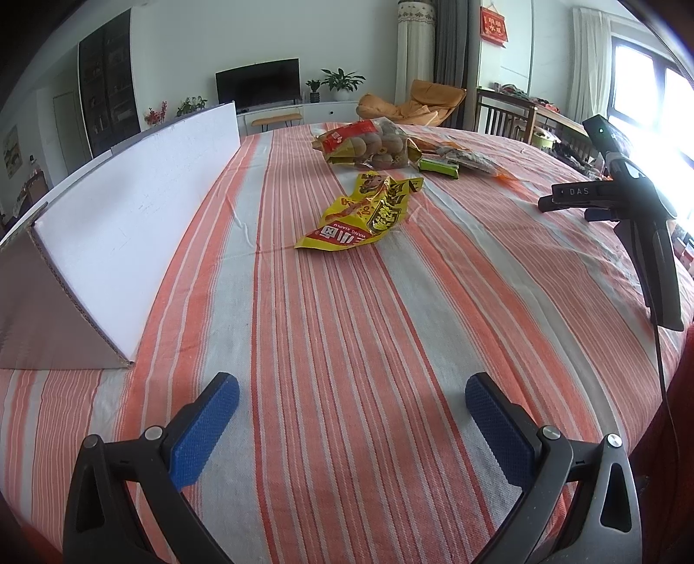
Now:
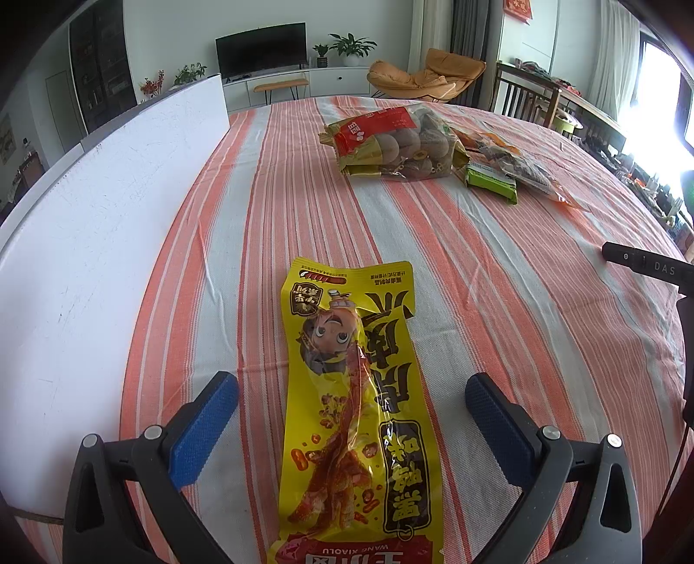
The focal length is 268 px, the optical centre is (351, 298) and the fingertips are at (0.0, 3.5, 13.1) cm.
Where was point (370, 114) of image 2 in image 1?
[346, 126]
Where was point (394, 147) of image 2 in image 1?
[362, 144]
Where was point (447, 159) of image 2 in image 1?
[403, 154]
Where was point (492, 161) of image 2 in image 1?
[442, 155]
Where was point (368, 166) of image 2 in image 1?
[344, 158]
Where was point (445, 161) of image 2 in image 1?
[401, 154]
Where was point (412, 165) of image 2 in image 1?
[377, 158]
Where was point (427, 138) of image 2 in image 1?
[386, 138]
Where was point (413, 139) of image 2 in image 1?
[375, 138]
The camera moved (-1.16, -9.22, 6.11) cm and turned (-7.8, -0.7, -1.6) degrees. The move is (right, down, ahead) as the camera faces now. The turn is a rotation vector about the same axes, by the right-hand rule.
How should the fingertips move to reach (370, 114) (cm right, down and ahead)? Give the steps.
Match in image 1: (346, 126)
Lens distortion: too large to triangulate
Depth by eye ≈ 18.2 cm
Right of the camera ≈ 1.6 cm
Down from the camera ≈ -15.2 cm
Offset = (right, down, depth) - fingertips = (1.6, -15.2, 18.2) - (0.0, 3.5, 13.1) = (1.6, -18.7, 5.1) cm
Between the fingers? no
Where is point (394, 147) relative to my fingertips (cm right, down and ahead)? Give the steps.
Match in image 1: (362, 144)
Lens distortion: too large to triangulate
Depth by eye ≈ 18.0 cm
Right of the camera ≈ 3.3 cm
Down from the camera ≈ -11.6 cm
Offset = (right, down, depth) - fingertips = (3.3, -11.6, 18.0) - (0.0, 3.5, 13.1) = (3.3, -15.1, 4.9) cm
Between the fingers? no
